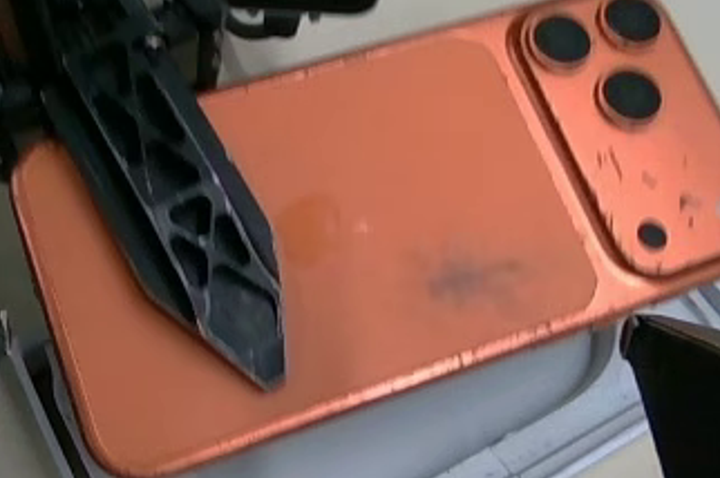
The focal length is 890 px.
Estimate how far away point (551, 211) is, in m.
0.194
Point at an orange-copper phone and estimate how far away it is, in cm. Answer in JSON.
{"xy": [484, 188], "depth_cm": 19.4}
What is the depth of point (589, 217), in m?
0.195
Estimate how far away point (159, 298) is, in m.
0.167
